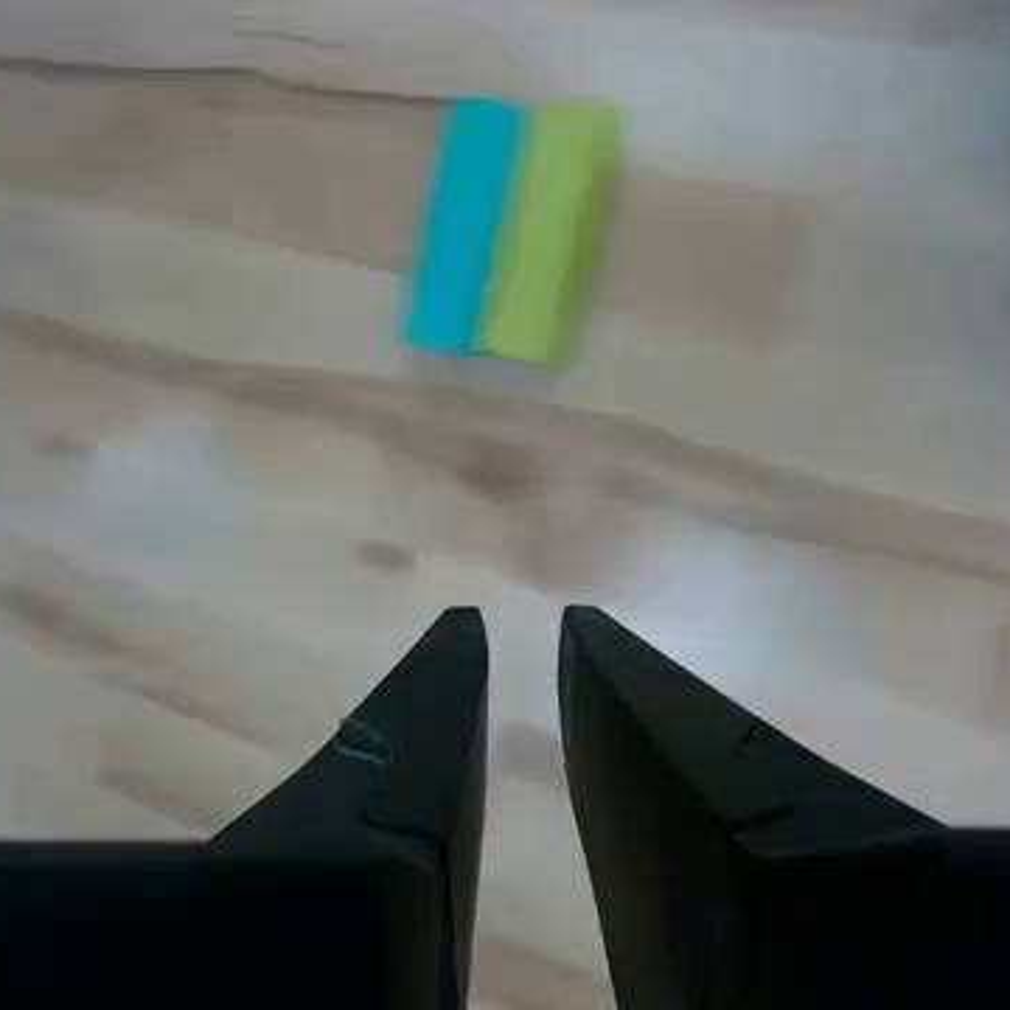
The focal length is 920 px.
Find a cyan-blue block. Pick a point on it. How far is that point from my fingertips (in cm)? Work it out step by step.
Where the fingertips would meet: pixel (541, 653), depth ≈ 10.9 cm
Cyan-blue block: pixel (486, 124), depth ≈ 27.2 cm
Forward = object depth − fingertip depth = 27.2 − 10.9 = 16.3 cm
Right of the fingertips ≈ 0.0 cm
Down from the fingertips ≈ -13.0 cm
Distance = √(forward² + right² + down²) = √(16.3² + 0.0² + (-13.0)²) = 20.8 cm
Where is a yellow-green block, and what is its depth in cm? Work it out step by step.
Pixel: (565, 166)
Opposite edges: (518, 358), (582, 102)
Span in the image = √((582 − 518)² + (358 − 102)²) = 264 px
Real span ≈ 7.5 cm
Distance = focal length × real span ÷ span in the image = 920 × 7.5 ÷ 264 = 26.1 cm
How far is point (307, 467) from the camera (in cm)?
32.0
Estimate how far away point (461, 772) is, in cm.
6.7
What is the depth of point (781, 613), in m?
0.268
